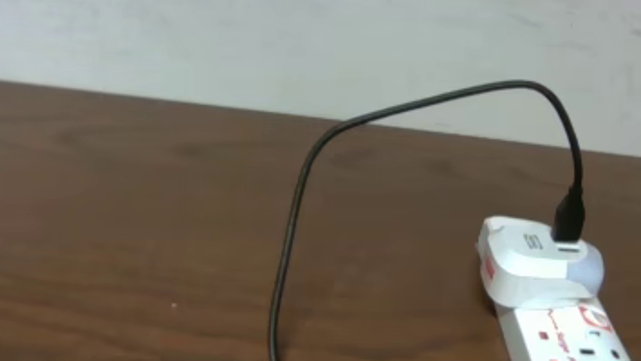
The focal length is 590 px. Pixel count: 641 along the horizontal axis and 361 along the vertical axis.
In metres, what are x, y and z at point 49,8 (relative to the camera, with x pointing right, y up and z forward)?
(-0.253, 0.162, 0.594)

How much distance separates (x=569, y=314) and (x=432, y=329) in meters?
0.08

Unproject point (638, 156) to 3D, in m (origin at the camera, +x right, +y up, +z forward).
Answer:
(0.358, 0.028, 0.625)

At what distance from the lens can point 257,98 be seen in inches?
24.52

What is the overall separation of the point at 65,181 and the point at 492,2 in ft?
1.34

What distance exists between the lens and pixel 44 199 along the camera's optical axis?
1.471 ft

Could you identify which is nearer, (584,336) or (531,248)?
(584,336)

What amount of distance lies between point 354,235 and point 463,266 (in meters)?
0.08

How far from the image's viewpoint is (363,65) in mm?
598

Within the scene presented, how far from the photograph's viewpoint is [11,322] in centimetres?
33.6

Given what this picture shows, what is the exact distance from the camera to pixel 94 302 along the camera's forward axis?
35.4 centimetres

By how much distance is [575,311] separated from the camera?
0.32 metres

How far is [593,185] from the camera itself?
539 mm

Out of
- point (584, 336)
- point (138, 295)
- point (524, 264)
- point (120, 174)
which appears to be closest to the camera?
point (584, 336)

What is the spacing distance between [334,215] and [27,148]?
0.870 feet

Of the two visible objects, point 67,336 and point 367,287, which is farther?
point 367,287

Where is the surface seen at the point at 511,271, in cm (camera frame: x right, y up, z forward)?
(11.1, -5.3, 32.7)

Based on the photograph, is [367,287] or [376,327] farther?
[367,287]

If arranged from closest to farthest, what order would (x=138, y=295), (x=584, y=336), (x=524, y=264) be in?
(x=584, y=336), (x=524, y=264), (x=138, y=295)

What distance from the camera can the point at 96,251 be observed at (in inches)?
15.63

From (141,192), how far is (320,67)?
22.8 centimetres

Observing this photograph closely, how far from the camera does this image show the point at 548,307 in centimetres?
32.8

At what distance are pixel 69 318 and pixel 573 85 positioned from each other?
0.51m
